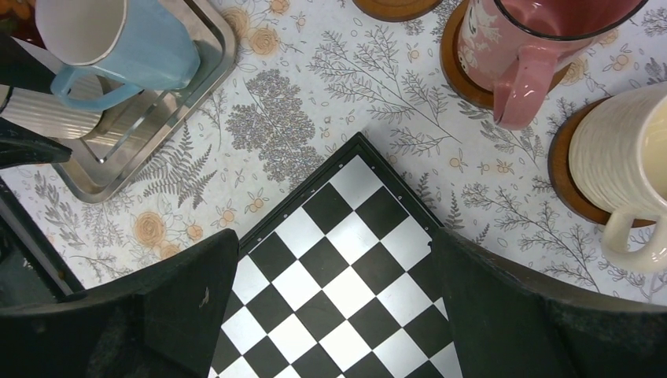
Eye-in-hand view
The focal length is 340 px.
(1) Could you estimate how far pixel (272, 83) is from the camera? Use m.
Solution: 0.345 metres.
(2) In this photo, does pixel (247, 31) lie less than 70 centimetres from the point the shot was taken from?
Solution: Yes.
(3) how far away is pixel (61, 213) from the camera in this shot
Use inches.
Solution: 15.8 inches.
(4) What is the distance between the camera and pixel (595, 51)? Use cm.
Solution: 28.7 centimetres.
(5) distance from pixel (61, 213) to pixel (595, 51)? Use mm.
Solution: 579 millimetres.
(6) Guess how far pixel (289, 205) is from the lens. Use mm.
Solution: 323 millimetres.
